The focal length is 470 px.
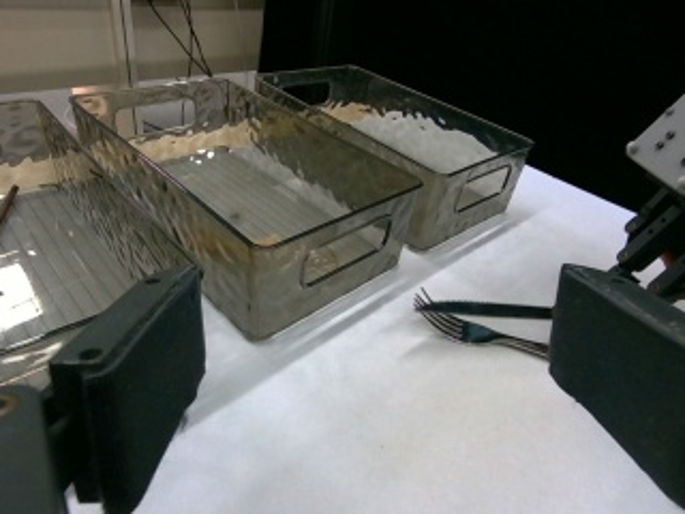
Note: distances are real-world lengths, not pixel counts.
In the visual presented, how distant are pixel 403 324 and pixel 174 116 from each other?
0.306m

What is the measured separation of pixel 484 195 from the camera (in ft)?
1.417

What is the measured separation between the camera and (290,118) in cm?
42.8

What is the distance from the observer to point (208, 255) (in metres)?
0.293

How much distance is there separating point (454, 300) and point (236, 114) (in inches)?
11.72

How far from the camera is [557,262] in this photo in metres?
0.425

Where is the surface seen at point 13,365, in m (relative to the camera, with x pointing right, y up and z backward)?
(-0.127, -0.042, -0.178)

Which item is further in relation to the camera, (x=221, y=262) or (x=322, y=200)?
(x=322, y=200)

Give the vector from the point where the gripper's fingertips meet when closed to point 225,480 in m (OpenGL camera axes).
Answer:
(-0.066, -0.100, -0.110)

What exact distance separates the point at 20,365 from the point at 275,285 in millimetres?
130

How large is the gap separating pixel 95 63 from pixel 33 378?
59.00 inches

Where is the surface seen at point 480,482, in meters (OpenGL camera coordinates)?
(0.072, -0.118, -0.240)

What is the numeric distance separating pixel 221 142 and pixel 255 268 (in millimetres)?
292

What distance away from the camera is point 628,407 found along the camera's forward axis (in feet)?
0.253

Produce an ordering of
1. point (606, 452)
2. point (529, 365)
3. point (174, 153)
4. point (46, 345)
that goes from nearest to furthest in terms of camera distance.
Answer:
point (46, 345) → point (606, 452) → point (529, 365) → point (174, 153)

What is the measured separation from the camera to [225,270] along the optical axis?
0.283 metres

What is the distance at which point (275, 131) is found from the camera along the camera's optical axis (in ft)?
1.486

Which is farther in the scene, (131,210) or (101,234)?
(101,234)

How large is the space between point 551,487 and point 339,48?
53.58 inches

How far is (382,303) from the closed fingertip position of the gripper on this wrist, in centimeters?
23.4

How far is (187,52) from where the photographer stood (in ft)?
5.312

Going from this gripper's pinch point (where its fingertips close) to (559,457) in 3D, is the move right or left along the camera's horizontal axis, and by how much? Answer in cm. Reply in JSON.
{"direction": "right", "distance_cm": 11.3}

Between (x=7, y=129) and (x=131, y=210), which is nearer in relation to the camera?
(x=131, y=210)

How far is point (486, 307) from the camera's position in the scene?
346 millimetres

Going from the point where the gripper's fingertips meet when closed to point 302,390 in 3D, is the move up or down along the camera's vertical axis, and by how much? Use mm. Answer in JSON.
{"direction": "down", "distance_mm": 71}

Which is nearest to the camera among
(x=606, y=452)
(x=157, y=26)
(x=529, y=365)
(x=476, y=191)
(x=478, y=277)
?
(x=606, y=452)

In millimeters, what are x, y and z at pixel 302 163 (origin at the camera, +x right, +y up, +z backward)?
(-37, 88, -439)
